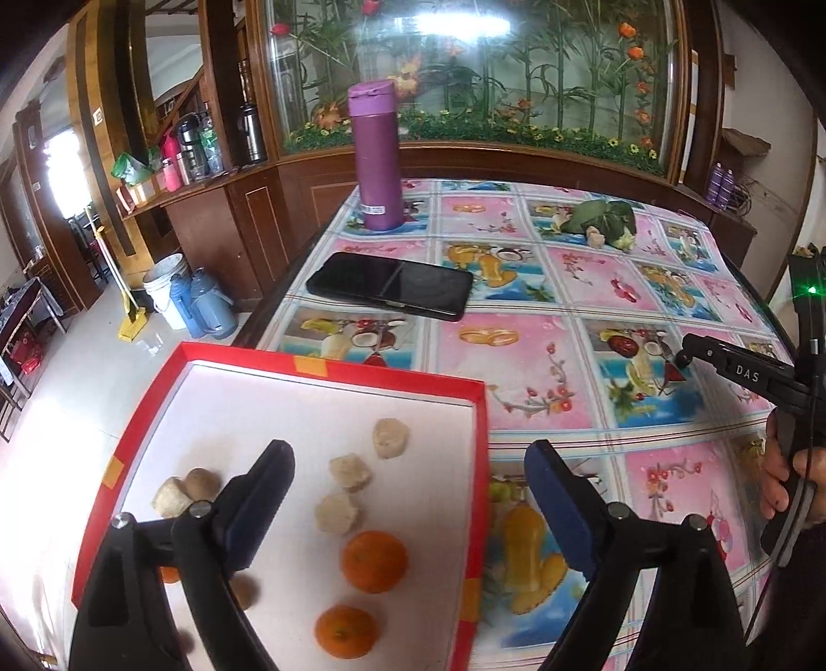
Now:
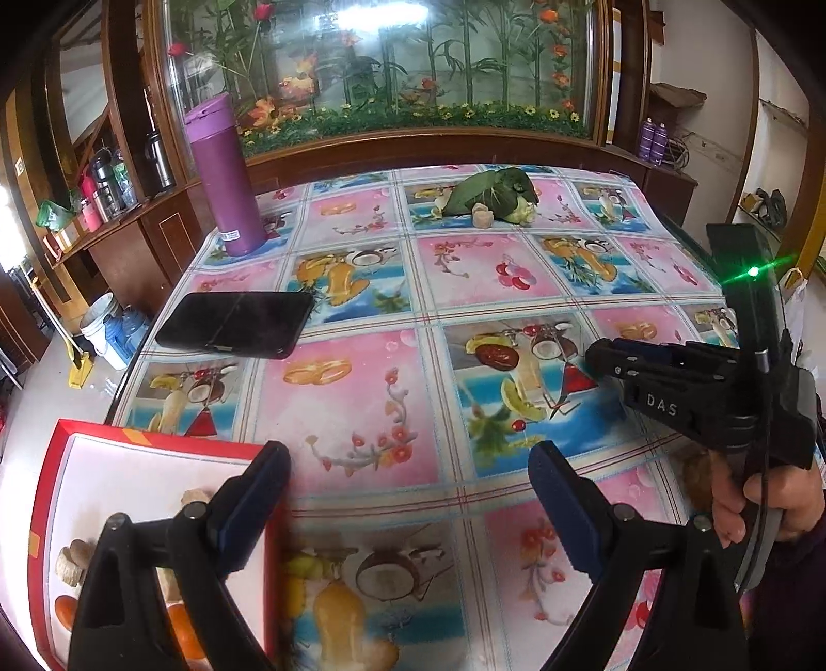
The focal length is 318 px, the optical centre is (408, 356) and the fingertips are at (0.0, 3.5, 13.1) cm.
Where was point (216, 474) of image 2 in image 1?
[416, 408]
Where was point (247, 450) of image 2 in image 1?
[456, 385]
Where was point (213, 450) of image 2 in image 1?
[413, 384]
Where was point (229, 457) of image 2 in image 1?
[430, 393]
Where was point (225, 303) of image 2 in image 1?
[387, 266]
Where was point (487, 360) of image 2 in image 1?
[617, 347]
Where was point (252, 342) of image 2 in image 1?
[425, 303]
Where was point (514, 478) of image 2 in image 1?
[640, 432]
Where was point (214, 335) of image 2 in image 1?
[381, 291]
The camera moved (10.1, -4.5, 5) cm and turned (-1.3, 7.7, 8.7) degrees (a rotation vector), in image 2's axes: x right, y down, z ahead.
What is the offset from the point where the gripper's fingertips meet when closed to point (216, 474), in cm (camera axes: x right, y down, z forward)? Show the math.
In image 1: (416, 408)
Lens distortion: too large to triangulate
Depth ≈ 17.5 cm
Right of the camera ≈ -12.9 cm
Down from the camera ≈ 7.9 cm
From the fingertips = (right, down, depth) − fingertips = (-12.9, 7.9, 17.5) − (0.0, 3.5, 13.1) = (-12.9, 4.4, 4.4) cm
Would closing now pinch that exact spot? no
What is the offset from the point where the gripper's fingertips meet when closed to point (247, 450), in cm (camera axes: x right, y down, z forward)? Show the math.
In image 1: (456, 385)
Lens distortion: too large to triangulate
Depth ≈ 16.6 cm
Right of the camera ≈ -9.6 cm
Down from the camera ≈ 5.6 cm
From the fingertips = (right, down, depth) − fingertips = (-9.6, 5.6, 16.6) − (0.0, 3.5, 13.1) = (-9.6, 2.1, 3.5) cm
Would closing now pinch that exact spot? no
